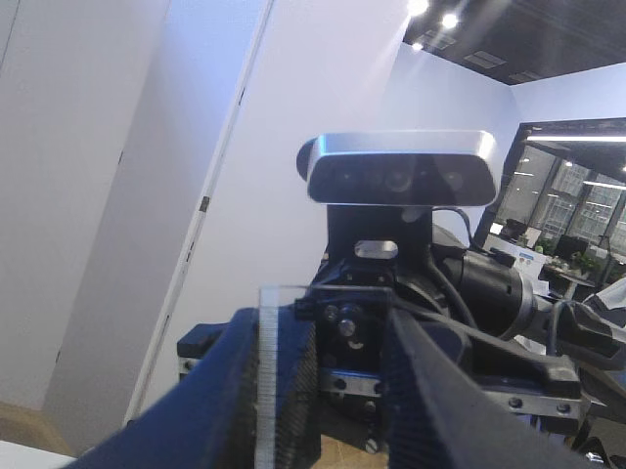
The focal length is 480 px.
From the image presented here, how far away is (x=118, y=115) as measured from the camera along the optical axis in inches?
59.67

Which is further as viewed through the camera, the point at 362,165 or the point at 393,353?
the point at 362,165

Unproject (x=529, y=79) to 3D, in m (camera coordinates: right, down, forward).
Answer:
(1.929, -1.246, 4.343)

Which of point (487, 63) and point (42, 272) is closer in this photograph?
point (42, 272)

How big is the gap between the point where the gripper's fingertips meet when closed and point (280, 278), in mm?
1376

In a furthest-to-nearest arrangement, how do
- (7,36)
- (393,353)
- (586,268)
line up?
(586,268) > (7,36) > (393,353)

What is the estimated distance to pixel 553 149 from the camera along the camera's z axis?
460.1 centimetres

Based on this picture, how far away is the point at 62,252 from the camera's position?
5.104 ft

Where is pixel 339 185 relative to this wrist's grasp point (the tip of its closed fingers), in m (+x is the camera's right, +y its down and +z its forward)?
(0.008, -0.045, 0.069)

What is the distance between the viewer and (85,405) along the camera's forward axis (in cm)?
154.1

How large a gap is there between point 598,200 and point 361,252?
498.2 cm

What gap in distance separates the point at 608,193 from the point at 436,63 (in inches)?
78.52

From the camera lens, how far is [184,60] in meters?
1.43

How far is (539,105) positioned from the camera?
4.24 m

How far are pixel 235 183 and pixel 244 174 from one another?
0.117ft

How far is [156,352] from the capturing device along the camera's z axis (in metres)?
1.42

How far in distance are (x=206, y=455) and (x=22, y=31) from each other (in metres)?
1.68

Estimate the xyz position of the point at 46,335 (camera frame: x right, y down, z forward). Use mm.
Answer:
(-881, 385, 1599)

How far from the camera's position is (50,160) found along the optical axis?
1.49m

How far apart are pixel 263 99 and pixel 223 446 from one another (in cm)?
135.0

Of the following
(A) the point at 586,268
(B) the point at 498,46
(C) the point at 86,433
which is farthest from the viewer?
(A) the point at 586,268

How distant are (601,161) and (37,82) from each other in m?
4.53

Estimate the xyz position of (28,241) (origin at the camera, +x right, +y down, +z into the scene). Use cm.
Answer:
(-89.6, 7.3, 152.6)

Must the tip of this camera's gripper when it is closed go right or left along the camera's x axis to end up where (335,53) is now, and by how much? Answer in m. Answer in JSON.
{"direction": "right", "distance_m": 0.062}

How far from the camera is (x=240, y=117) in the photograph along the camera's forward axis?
134.8 centimetres

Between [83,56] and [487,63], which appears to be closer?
[83,56]

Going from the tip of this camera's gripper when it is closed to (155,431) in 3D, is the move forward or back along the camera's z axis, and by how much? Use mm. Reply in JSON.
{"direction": "back", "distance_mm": 52}
